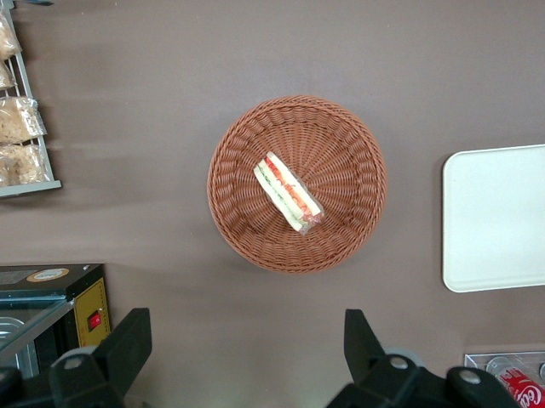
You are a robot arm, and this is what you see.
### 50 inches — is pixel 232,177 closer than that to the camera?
yes

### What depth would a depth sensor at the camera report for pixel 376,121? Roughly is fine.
roughly 23 inches

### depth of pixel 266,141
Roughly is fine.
roughly 22 inches

